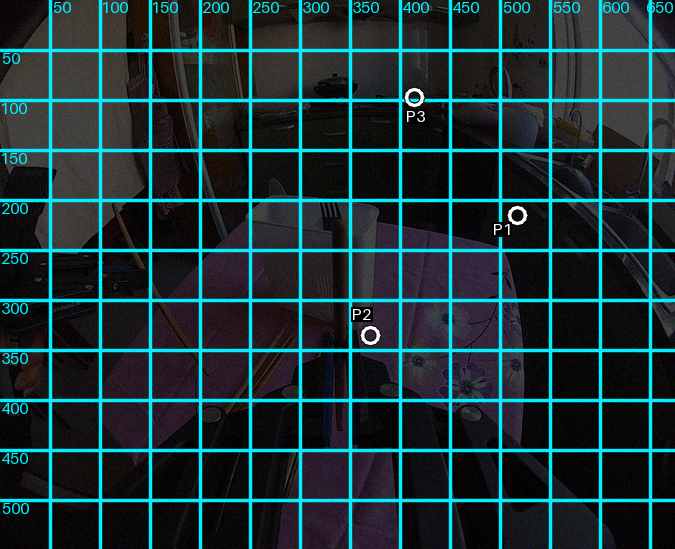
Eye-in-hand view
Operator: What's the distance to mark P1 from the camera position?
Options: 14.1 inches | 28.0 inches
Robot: 28.0 inches
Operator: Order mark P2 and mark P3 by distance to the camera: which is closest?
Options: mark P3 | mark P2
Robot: mark P2
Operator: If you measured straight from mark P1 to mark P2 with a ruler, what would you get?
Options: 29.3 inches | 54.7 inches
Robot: 29.3 inches
